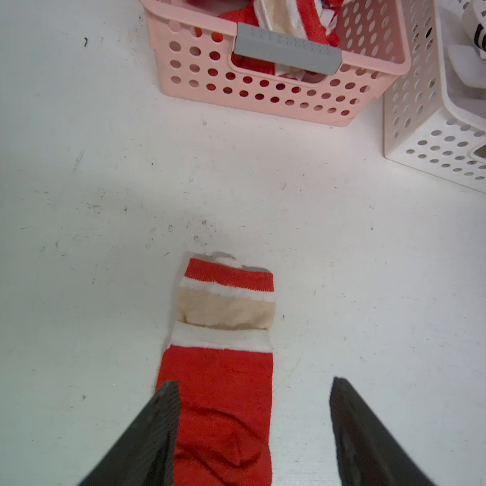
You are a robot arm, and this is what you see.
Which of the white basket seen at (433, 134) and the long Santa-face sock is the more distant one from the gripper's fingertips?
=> The white basket
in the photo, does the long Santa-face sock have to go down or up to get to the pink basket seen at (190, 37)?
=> Up
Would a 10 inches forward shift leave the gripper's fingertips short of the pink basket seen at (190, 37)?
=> No
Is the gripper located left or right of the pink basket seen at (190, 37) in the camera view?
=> Right
